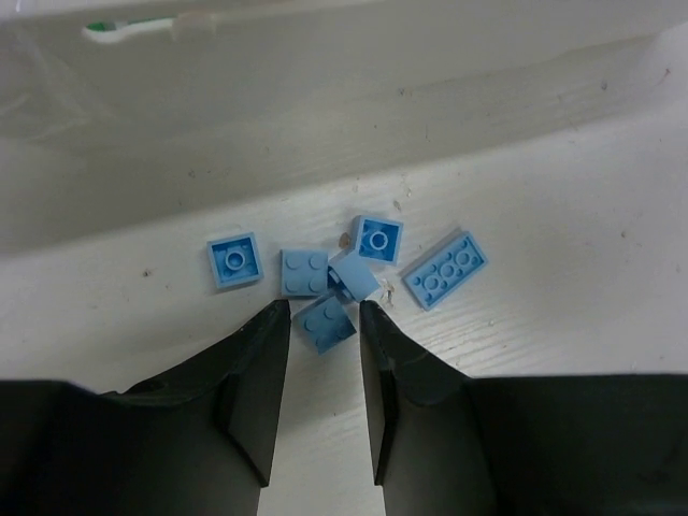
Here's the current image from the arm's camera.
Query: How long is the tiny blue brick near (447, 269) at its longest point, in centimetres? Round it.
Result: 3 centimetres
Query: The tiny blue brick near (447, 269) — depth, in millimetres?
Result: 163 millimetres
